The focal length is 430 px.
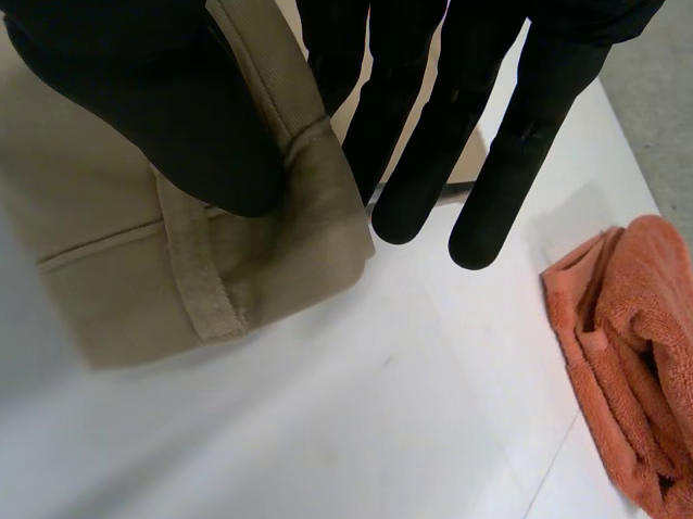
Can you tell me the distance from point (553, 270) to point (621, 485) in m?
0.171

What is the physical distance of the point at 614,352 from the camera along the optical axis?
317 mm

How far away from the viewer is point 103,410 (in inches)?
5.80

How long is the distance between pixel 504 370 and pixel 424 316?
80 mm

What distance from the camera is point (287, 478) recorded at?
0.589ft

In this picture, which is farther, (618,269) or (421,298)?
(618,269)

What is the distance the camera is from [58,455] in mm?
137

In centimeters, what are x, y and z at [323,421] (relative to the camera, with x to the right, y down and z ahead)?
(-1.1, 7.4, 19.6)

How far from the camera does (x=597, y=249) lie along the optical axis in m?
0.398

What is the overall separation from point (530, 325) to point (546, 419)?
0.067 metres

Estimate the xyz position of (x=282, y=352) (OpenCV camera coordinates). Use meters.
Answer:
(-0.029, 0.042, 0.193)

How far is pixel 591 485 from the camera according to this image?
31.5 centimetres

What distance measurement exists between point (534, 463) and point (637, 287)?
0.482ft

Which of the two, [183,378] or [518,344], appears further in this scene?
[518,344]

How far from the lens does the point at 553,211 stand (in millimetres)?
394

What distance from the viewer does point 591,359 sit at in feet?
1.064

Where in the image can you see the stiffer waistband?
(217, 293)

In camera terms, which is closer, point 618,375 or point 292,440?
point 292,440
